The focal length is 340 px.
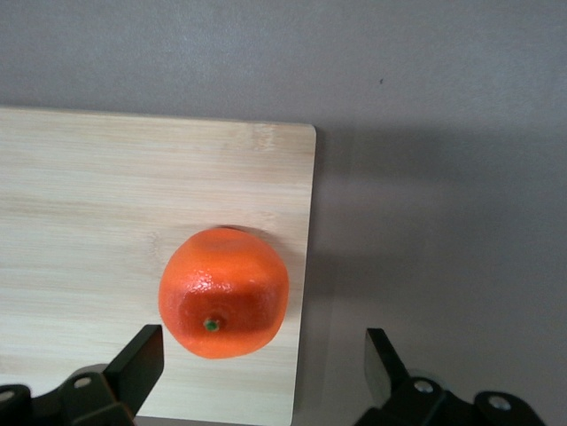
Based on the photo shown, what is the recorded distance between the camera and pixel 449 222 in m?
0.23

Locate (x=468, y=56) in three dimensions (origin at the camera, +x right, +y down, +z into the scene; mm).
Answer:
(107, -94, 200)

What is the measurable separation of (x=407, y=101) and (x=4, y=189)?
26.2 centimetres

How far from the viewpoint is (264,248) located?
8.03 inches

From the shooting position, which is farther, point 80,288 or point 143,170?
point 80,288

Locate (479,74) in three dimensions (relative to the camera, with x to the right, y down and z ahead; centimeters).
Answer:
(11.6, -8.5, 20.4)

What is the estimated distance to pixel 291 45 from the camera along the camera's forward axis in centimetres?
20.1

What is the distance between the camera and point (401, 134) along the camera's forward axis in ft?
0.71

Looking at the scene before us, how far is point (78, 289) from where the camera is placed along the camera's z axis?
0.24 m

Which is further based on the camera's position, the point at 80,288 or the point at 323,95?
the point at 80,288

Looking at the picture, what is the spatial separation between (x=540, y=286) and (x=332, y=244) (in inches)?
6.14

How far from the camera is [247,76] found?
0.21m

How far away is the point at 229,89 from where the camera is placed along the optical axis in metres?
0.21

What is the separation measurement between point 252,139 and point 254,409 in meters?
0.21

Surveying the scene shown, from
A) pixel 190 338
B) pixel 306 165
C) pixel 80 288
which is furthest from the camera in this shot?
pixel 80 288

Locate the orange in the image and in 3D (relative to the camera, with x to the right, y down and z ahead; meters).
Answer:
(223, 290), at (-0.033, 0.039, 0.180)

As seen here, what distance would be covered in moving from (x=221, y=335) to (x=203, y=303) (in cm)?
2.1

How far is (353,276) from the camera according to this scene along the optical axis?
24.8 centimetres
